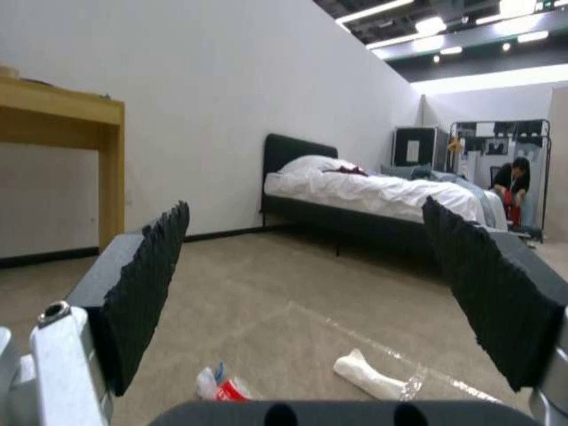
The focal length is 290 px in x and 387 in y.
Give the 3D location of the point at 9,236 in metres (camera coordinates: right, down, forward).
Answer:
(-1.665, 0.107, 1.719)

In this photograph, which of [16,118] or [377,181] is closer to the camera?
[16,118]

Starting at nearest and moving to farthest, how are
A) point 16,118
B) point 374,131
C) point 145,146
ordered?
point 16,118, point 145,146, point 374,131

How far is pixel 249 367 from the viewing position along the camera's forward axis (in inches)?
41.93

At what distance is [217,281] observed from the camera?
1.795 meters

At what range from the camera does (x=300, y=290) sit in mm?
1782

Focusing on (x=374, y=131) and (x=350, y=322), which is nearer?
(x=350, y=322)

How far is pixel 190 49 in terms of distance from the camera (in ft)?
7.983

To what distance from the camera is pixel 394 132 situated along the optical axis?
18.454ft

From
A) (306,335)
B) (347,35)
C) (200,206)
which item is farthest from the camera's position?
(347,35)

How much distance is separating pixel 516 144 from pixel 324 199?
380.0 centimetres

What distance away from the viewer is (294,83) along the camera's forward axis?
3.424m

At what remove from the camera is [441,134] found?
5.229 m

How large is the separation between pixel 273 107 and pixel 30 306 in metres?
2.468

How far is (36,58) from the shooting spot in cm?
172.2

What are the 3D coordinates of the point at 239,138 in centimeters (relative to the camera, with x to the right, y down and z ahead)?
(-46.9, -56.1, 290.2)

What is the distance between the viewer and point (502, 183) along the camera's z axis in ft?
15.058

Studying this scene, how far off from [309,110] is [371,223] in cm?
168.8

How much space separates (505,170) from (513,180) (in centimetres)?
16.3

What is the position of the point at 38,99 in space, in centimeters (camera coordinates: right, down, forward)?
(-126.3, -43.5, 145.9)

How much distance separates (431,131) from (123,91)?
4.937 meters

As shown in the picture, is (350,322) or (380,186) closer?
(350,322)

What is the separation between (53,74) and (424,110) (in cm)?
672.8
